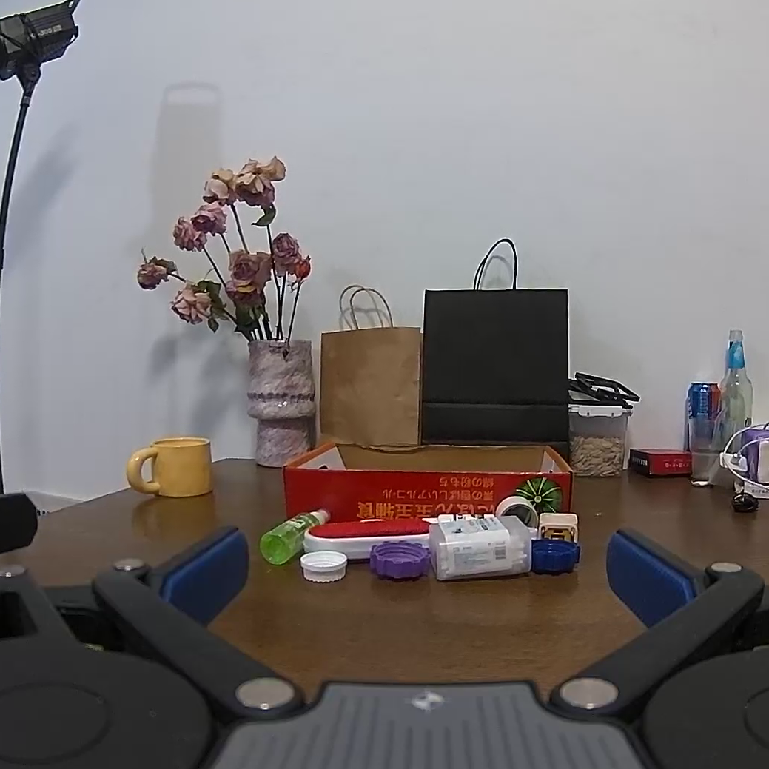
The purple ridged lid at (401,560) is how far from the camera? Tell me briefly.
18.4 inches, roughly.
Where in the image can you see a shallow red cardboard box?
(429,494)
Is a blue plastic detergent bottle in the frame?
no
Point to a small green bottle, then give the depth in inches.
(292,536), 20.0 inches
